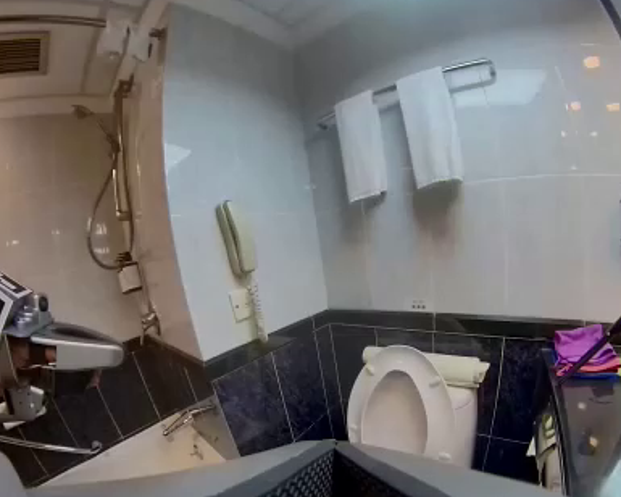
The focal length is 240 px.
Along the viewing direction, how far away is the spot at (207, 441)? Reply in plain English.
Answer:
Roughly 835 millimeters.
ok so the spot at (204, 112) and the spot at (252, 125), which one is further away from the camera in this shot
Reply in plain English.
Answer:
The spot at (252, 125), it's more distant.
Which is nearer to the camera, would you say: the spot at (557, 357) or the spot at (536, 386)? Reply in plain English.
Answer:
The nearer one is the spot at (557, 357).
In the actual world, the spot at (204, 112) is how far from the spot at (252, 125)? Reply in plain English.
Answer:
That's roughly 178 millimeters.
